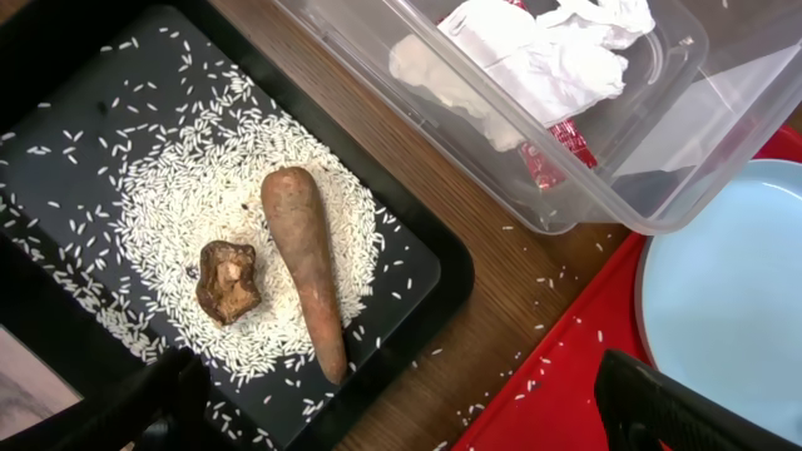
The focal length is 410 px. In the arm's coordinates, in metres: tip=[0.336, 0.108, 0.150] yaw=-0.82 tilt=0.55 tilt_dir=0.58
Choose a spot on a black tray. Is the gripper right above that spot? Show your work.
Black tray: at (52, 38)
Where the gripper would land: (374, 301)
Gap right in the picture ≈ -0.184 m
Gap up in the picture ≈ 0.147 m
Picture right, in the arm's axes = (cos(yaw), sin(yaw)) = (cos(-0.82), sin(-0.82)) = (0.682, -0.731)
Picture up, in the arm's axes = (-sin(yaw), cos(yaw)) = (0.731, 0.682)
Move = gap right × picture right + gap up × picture up = -0.184 × (0.682, -0.731) + 0.147 × (0.731, 0.682) = (-0.018, 0.235) m
New position = tip + move = (0.336, 0.108) + (-0.018, 0.235) = (0.318, 0.343) m
Length of the move = √((-0.018)² + 0.235²) = 0.236 m
Lined up (within 0.02 m)? 0.236 ≥ 0.02, so no
